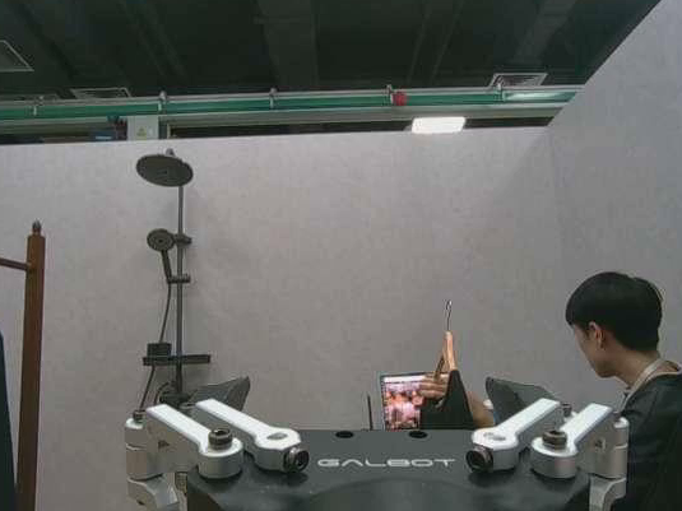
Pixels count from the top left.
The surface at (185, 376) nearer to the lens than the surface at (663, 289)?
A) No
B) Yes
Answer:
A)
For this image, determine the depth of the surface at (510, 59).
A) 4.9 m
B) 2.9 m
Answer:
A)
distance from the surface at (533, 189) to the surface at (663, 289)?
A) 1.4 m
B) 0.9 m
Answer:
B)
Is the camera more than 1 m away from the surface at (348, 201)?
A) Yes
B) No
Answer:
A)
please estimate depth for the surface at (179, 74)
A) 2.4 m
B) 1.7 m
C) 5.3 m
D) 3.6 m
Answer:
C)
